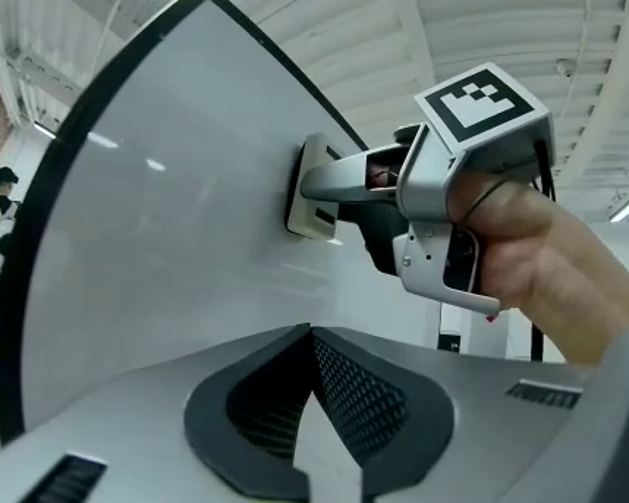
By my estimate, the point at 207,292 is 0.177 meters from the camera.
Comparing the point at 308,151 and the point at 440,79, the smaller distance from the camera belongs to the point at 308,151.
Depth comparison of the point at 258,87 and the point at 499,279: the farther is the point at 258,87.
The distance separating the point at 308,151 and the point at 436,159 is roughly 0.146 meters.
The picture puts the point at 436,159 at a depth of 0.115 meters.
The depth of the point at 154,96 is 0.124 meters.
